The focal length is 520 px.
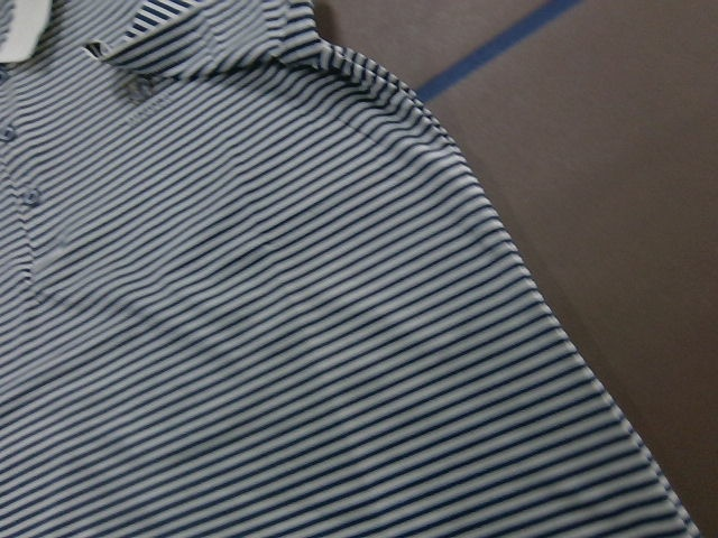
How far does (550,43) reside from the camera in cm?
24.8

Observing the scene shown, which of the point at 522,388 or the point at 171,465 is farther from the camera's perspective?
the point at 171,465

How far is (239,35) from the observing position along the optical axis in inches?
11.63

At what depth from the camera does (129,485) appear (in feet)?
0.895

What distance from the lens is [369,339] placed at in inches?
9.59

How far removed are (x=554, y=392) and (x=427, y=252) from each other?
0.269ft

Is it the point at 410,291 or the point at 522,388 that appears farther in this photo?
the point at 410,291

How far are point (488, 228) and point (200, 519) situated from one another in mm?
200

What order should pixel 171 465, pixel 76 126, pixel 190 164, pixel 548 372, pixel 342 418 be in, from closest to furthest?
pixel 548 372 → pixel 342 418 → pixel 171 465 → pixel 190 164 → pixel 76 126

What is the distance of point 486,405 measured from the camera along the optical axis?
22.3 cm

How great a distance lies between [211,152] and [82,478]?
0.193 meters

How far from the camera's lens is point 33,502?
0.289 meters

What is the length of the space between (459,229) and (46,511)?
272 millimetres

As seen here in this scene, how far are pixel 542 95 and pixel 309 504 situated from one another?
0.724 ft

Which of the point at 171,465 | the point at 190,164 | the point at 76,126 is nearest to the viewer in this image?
the point at 171,465

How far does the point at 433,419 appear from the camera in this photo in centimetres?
22.9

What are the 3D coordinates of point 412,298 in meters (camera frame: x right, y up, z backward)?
(0.024, -0.015, -0.243)

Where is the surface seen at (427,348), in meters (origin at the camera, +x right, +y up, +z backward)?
(0.031, -0.037, -0.236)

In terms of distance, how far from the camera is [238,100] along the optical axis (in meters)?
0.296

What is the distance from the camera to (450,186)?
0.243m

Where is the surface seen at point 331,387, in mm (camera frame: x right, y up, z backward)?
(-14, -57, -245)

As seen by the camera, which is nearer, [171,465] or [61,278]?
[171,465]

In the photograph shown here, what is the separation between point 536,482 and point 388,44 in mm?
223
